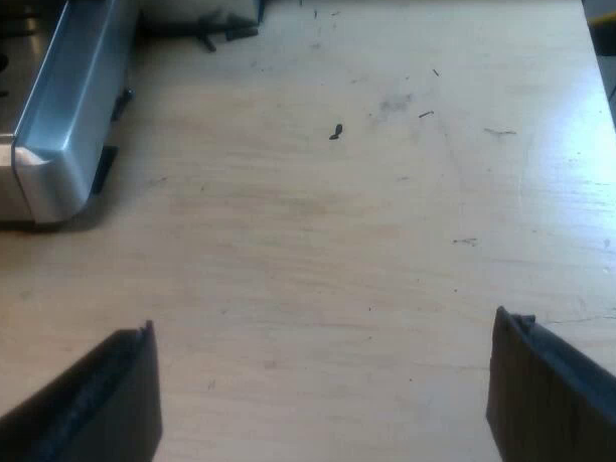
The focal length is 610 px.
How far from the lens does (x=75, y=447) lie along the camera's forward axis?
74mm

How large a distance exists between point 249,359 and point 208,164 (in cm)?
13.3

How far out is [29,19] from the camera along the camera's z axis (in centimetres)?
36.5

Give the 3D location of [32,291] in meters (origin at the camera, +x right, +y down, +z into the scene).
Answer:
(-0.148, 0.033, 0.338)

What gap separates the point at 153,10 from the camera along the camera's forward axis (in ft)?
1.409

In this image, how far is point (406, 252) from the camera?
332 mm

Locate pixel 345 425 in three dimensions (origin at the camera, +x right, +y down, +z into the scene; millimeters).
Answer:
(17, 89, 281)

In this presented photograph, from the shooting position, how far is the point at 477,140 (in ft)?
1.226

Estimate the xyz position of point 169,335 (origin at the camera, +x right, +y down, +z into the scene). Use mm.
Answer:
(-70, 53, 315)

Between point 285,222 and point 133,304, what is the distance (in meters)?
0.093

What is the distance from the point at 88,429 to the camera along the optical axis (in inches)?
3.05

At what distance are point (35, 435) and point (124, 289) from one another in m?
0.271

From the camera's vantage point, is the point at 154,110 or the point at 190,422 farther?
the point at 154,110

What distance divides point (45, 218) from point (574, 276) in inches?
11.09

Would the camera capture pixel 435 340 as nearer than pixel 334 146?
Yes

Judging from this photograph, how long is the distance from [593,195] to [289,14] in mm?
249

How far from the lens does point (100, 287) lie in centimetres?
33.6

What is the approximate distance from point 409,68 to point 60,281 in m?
0.255

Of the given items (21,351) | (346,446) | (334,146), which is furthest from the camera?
(334,146)

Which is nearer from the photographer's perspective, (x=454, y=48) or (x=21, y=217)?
(x=21, y=217)

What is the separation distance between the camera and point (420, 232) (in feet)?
1.111

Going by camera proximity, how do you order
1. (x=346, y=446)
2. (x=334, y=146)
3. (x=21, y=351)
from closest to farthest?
1. (x=346, y=446)
2. (x=21, y=351)
3. (x=334, y=146)

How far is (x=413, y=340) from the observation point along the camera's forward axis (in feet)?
0.991
